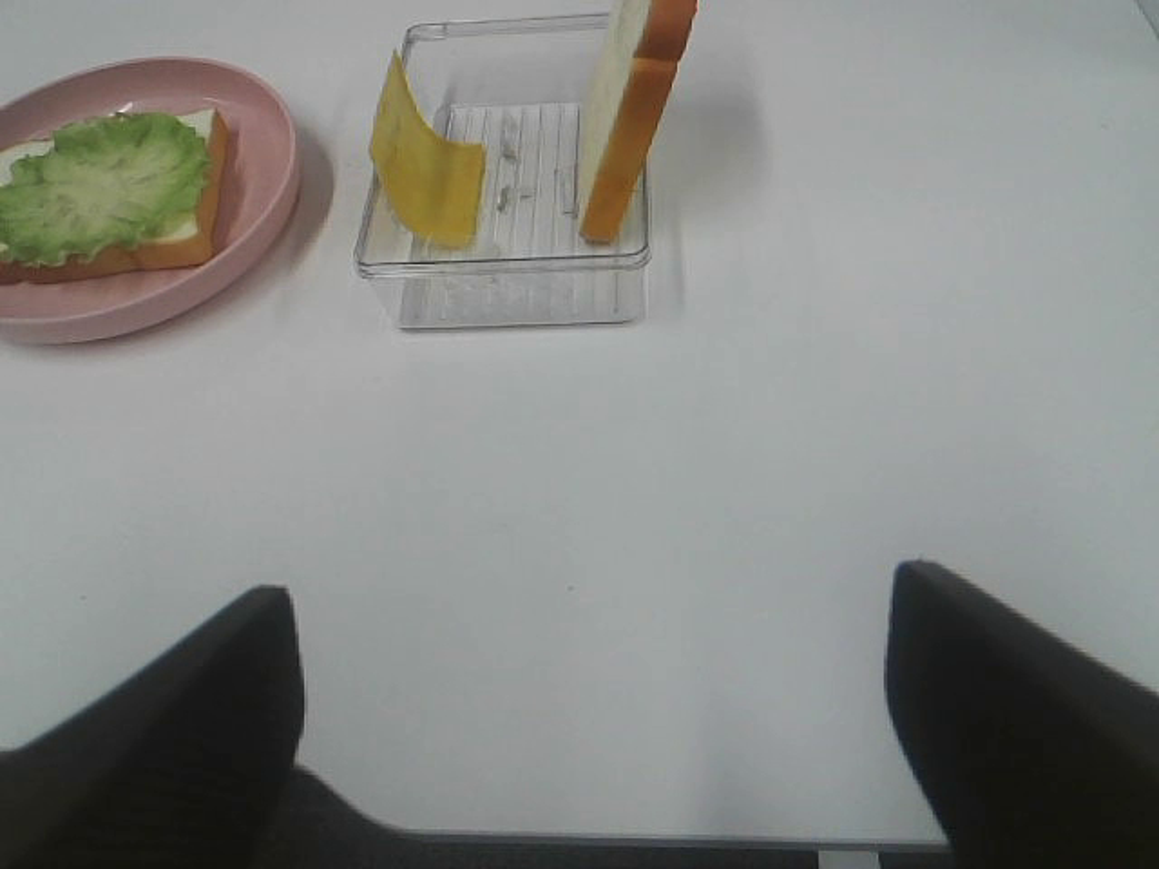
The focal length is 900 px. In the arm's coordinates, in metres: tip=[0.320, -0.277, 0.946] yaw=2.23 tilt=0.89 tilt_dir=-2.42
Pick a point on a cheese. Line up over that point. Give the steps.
Cheese: at (426, 167)
Going straight down, the gripper lands at: (614, 815)
Offset right in the picture ≈ -0.092 m
Offset up in the picture ≈ 0.319 m
Picture right, in the arm's axes = (cos(yaw), sin(yaw)) = (cos(2.23), sin(2.23)) = (-0.612, 0.790)
Picture up, in the arm's axes = (-sin(yaw), cos(yaw)) = (-0.790, -0.612)
Move = offset right × picture right + offset up × picture up = -0.092 × (-0.612, 0.790) + 0.319 × (-0.790, -0.612) = (-0.196, -0.268) m
Target = tip + move = (0.320, -0.277) + (-0.196, -0.268) = (0.124, -0.545) m
Length of the move = √((-0.196)² + (-0.268)²) = 0.332 m
Lined up before moving (within 0.02 m)? 0.332 ≥ 0.02, so no
